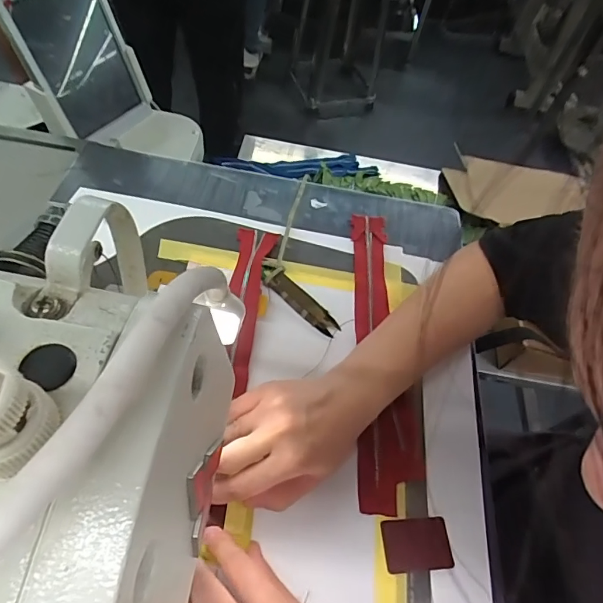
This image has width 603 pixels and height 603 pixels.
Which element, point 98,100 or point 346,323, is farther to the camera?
point 98,100

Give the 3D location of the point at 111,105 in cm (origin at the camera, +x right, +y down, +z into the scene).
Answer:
(-29.3, -30.2, 68.6)

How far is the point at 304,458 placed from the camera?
303 millimetres

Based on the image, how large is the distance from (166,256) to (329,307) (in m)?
0.174

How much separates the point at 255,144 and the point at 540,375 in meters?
0.734

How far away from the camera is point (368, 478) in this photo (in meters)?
0.355

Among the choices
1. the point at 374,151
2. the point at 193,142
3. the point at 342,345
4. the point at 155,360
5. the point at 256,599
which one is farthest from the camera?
the point at 374,151

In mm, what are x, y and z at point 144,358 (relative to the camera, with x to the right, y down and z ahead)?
(-37, 13, 104)

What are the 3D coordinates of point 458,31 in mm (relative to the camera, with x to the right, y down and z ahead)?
(811, -1389, 2292)

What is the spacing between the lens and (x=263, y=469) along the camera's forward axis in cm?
30.0

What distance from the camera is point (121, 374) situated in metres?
0.099

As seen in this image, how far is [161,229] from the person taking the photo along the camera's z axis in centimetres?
46.8

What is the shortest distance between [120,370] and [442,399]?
359mm

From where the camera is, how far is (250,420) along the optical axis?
328mm

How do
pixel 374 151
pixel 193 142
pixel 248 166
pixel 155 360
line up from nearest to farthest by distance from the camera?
1. pixel 155 360
2. pixel 193 142
3. pixel 248 166
4. pixel 374 151

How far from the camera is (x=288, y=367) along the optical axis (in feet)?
1.319

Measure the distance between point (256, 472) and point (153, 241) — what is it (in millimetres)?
268

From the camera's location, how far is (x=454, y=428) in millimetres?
406

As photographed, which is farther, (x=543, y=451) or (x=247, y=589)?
(x=543, y=451)

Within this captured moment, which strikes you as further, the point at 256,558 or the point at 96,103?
the point at 96,103

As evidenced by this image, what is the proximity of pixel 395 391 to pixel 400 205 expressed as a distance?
10.00 inches

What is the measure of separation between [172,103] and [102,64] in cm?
160.3

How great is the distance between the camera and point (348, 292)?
45.7cm
